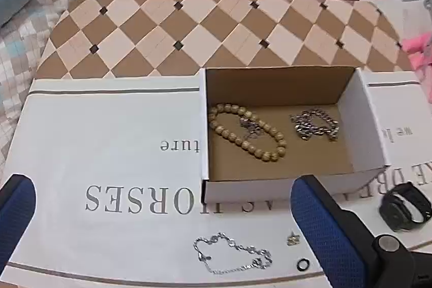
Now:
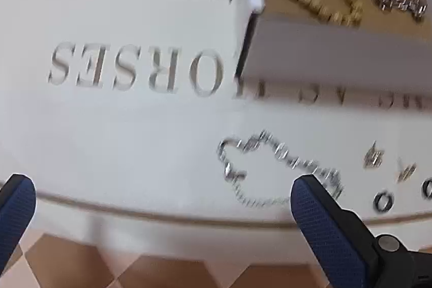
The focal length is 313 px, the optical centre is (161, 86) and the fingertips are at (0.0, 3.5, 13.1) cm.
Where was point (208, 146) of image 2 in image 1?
[187, 242]
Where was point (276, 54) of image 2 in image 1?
[221, 193]
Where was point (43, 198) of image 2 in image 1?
[91, 280]
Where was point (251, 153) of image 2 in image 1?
[213, 245]
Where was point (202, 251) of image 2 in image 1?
out of view
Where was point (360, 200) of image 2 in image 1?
[287, 264]
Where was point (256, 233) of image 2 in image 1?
out of view
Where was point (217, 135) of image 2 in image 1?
[192, 237]
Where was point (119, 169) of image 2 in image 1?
[136, 260]
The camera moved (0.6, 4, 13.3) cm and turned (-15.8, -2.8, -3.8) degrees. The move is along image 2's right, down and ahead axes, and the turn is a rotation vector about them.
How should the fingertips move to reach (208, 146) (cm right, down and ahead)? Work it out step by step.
In image 1: (187, 242)
Lens distortion: too large to triangulate
Depth ≈ 17.4 cm
Right of the camera = (x - centre x) × depth / focal length = (208 - 161) × 17.4 / 313 = 2.6 cm
Down from the camera = (y - centre y) × depth / focal length = (146 - 86) × 17.4 / 313 = 3.3 cm
From the fingertips = (right, down, depth) - fingertips = (2.6, 3.3, 17.4) - (0.0, 3.5, 13.1) = (2.6, -0.2, 4.3) cm
Is that point where the fingertips would close? no
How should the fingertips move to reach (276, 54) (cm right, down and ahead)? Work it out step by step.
In image 1: (221, 193)
Lens distortion: too large to triangulate
Depth ≈ 14.9 cm
Right of the camera ≈ 5.8 cm
Down from the camera ≈ -1.6 cm
From the fingertips = (right, down, depth) - fingertips = (5.8, -1.6, 14.9) - (0.0, 3.5, 13.1) = (5.8, -5.1, 1.8) cm
Is that point where the fingertips would close? no
